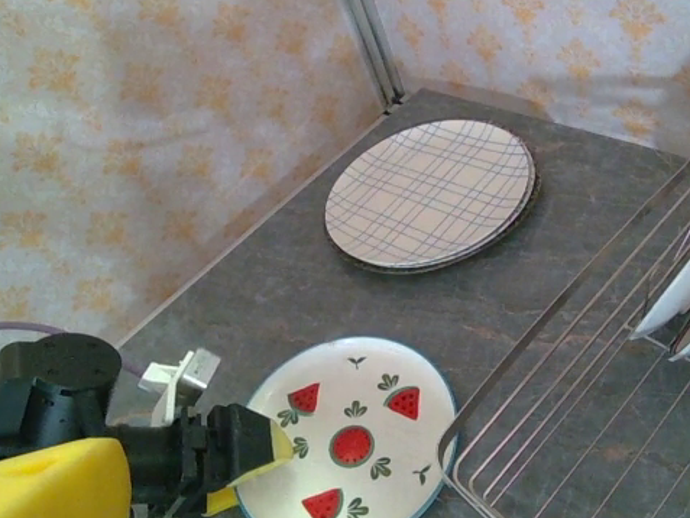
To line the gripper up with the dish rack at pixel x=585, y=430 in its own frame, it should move 145 mm right and 265 mm down.
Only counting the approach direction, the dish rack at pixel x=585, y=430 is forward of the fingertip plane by 287 mm.
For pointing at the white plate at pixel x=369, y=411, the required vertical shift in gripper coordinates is down.
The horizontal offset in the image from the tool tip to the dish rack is 145 mm right.
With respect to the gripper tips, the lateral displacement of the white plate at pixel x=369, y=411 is 38 mm left.
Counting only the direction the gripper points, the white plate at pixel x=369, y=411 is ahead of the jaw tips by 339 mm.
